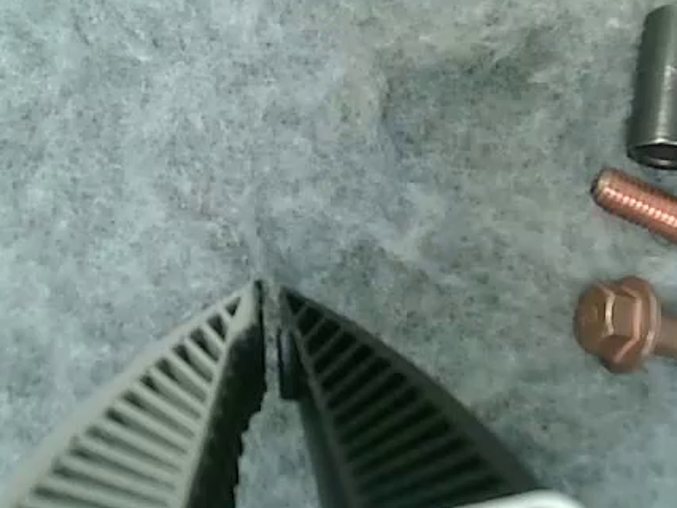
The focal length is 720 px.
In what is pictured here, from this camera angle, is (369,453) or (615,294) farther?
(615,294)

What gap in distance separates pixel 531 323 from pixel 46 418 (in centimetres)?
9.6

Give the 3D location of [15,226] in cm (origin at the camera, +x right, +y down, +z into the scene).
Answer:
(-6.3, -0.5, 14.0)

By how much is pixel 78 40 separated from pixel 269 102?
0.133 ft

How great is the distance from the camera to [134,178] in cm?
14.2

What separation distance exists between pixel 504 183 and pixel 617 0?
5.0 cm

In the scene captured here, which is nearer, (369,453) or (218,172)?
(369,453)

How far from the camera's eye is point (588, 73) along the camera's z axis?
0.154m

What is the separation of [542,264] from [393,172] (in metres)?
0.036

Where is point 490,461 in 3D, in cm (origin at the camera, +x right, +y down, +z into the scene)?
(1.9, 2.5, 8.9)

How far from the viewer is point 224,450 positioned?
10.1cm

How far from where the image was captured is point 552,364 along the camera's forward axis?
0.478 feet

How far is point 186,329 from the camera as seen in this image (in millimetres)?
114

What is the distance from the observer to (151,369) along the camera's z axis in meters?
0.105

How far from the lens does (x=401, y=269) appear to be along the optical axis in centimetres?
14.2

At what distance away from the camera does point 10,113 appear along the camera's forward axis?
14.2 centimetres

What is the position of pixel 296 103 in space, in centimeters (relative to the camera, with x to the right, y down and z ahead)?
(-0.9, -3.1, 14.7)

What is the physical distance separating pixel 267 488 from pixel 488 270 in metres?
0.060

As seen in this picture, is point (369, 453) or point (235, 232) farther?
point (235, 232)

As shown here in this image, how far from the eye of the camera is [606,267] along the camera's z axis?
0.150 metres

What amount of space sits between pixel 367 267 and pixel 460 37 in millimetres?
55
